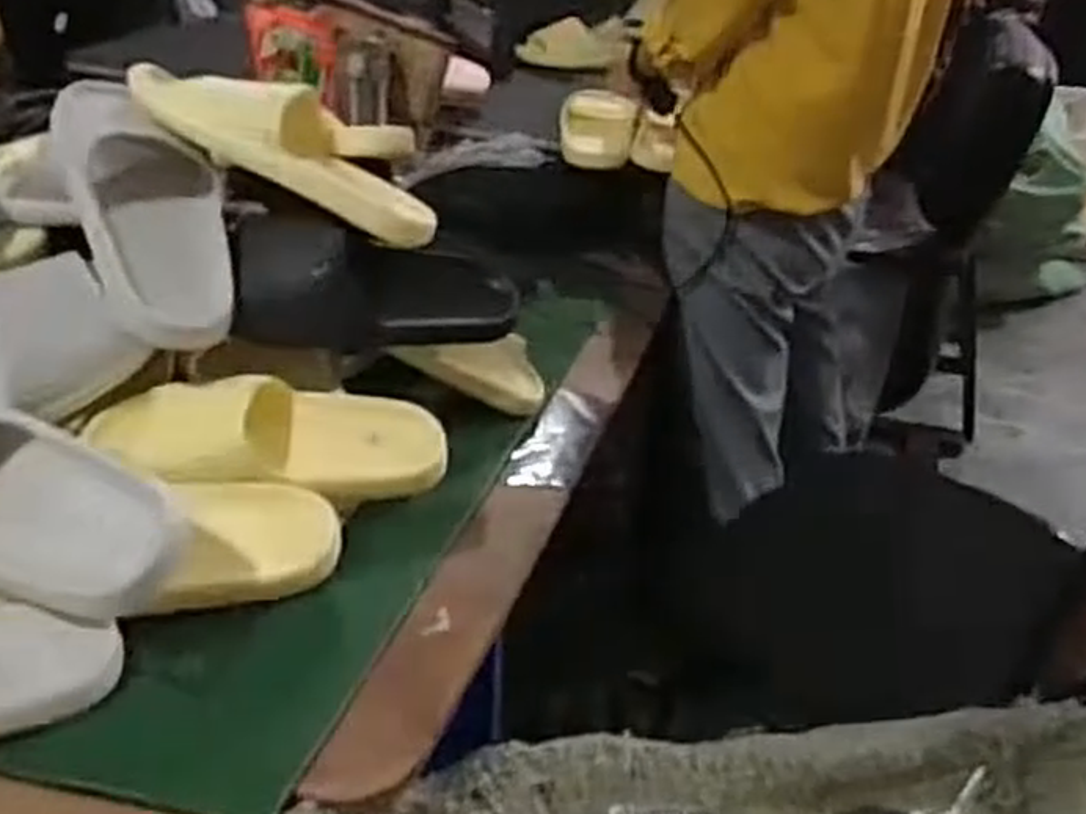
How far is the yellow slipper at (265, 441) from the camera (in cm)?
81.5
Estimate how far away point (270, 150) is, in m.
0.847
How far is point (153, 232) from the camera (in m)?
0.816
